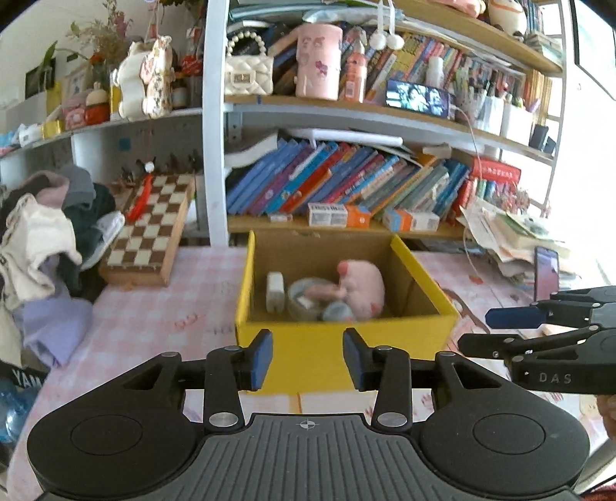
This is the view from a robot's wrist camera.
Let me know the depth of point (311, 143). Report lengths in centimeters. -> I'd estimate 57.8 cm.
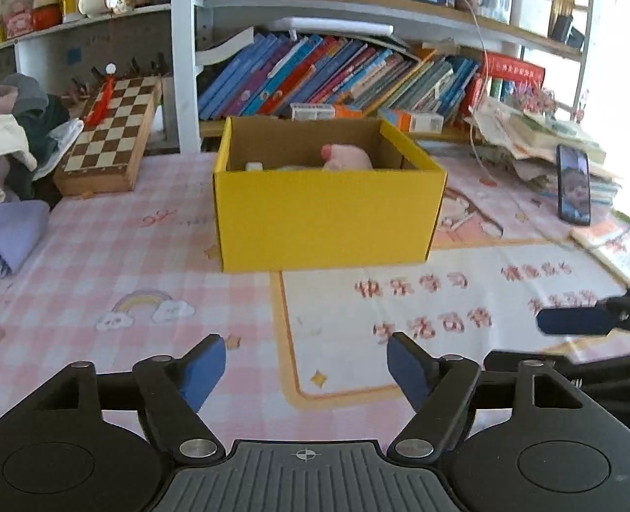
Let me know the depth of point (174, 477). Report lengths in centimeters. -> I'd estimate 5.1 cm.
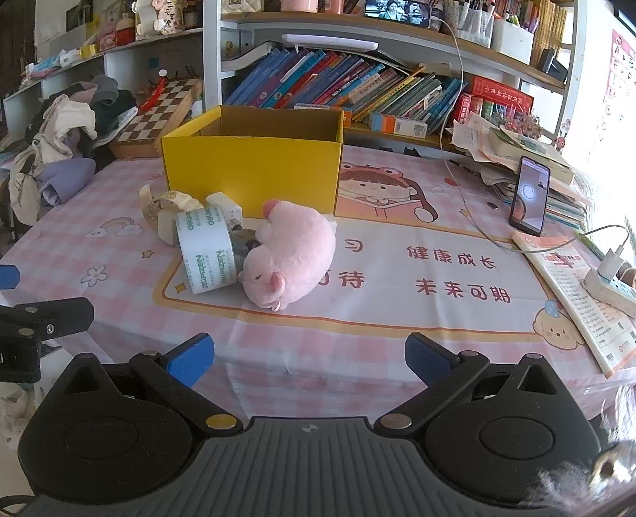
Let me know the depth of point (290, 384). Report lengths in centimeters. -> I'd estimate 24.8 cm.
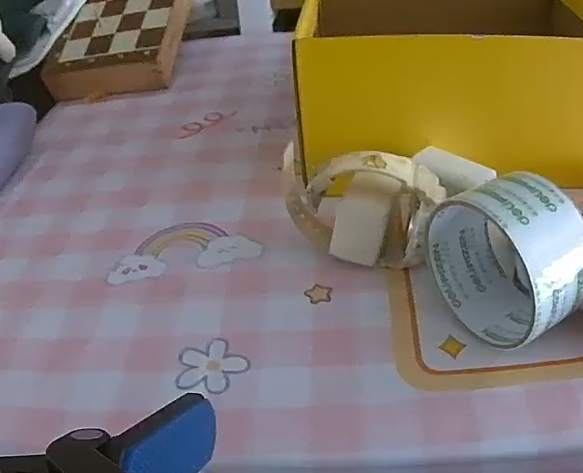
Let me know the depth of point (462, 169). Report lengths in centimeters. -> I'd estimate 35.8 cm.
